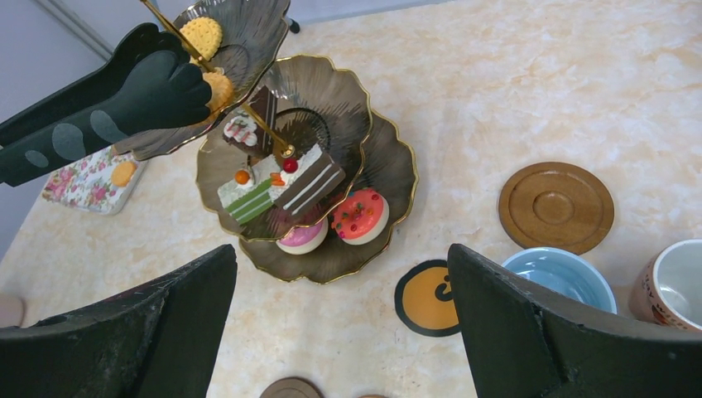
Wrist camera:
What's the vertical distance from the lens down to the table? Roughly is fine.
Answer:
The lens's height over the table is 40 centimetres.
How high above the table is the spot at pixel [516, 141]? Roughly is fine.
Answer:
Relative to the table, the height of the spot at pixel [516, 141] is 0 centimetres.
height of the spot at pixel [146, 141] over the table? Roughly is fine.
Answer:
Measured up from the table, the spot at pixel [146, 141] is at 24 centimetres.
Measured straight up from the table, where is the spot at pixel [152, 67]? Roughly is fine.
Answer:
The spot at pixel [152, 67] is 30 centimetres above the table.
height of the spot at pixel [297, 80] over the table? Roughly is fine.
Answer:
Measured up from the table, the spot at pixel [297, 80] is at 15 centimetres.
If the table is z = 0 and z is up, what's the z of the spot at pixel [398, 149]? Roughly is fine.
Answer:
Measured up from the table, the spot at pixel [398, 149] is at 3 centimetres.
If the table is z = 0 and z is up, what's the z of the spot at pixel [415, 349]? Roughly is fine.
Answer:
Relative to the table, the height of the spot at pixel [415, 349] is 0 centimetres.
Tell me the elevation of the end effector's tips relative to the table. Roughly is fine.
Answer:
The fingertips are 27 centimetres off the table.
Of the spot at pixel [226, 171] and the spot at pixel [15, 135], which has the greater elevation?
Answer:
Of the spot at pixel [226, 171] and the spot at pixel [15, 135], the spot at pixel [15, 135] is higher.
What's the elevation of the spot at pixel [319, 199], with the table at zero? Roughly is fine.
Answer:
The spot at pixel [319, 199] is 13 centimetres above the table.
